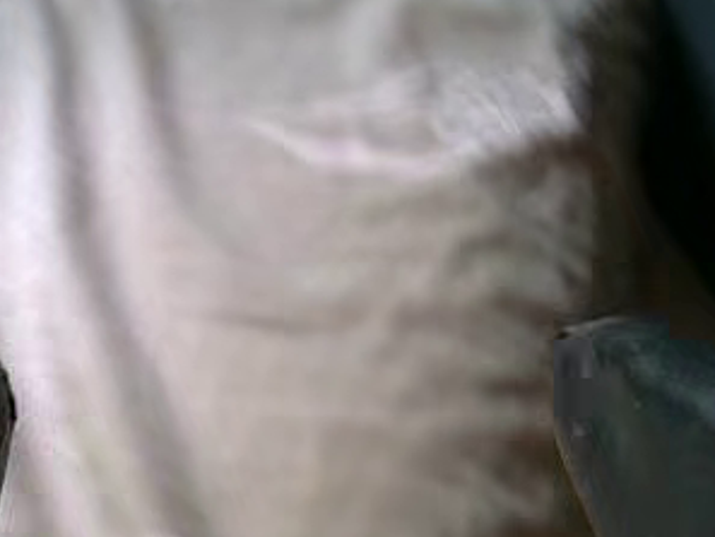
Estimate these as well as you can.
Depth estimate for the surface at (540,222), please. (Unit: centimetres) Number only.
37.2
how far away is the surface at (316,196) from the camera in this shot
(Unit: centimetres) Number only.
38.1
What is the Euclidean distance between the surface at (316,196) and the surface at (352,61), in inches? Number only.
3.8
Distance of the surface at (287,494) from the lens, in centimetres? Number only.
27.4
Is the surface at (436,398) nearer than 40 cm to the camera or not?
Yes.
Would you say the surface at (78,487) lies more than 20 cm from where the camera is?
Yes.
